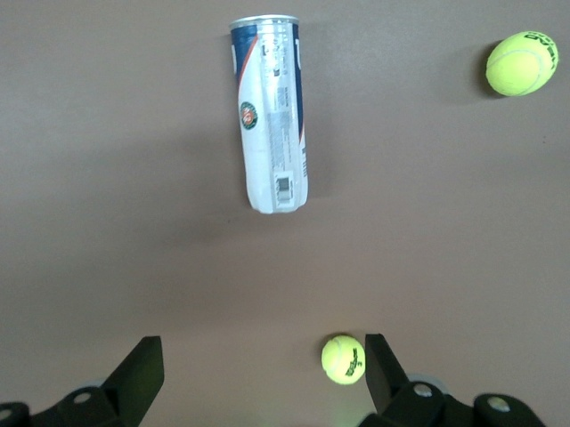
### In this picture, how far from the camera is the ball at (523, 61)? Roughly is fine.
14 inches

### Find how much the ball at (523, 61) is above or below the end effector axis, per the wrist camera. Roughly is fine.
up: 8 inches

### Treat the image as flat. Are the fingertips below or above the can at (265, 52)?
below

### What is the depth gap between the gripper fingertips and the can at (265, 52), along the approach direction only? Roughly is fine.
8 inches

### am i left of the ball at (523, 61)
yes

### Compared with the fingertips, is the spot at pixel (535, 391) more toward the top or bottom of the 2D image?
bottom

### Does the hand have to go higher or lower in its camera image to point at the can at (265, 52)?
up

